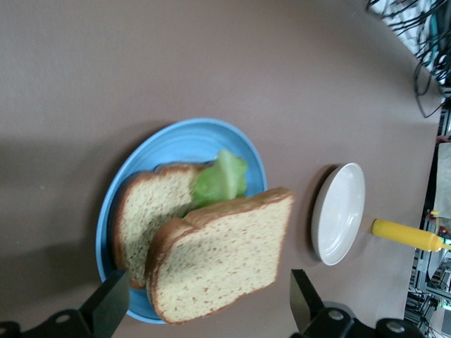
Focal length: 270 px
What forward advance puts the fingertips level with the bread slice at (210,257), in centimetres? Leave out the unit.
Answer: 6.7
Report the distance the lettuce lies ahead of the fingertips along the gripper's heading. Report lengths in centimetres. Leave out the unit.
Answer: 8.2
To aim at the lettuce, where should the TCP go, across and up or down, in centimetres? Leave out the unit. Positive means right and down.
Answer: +0.5, -4.6
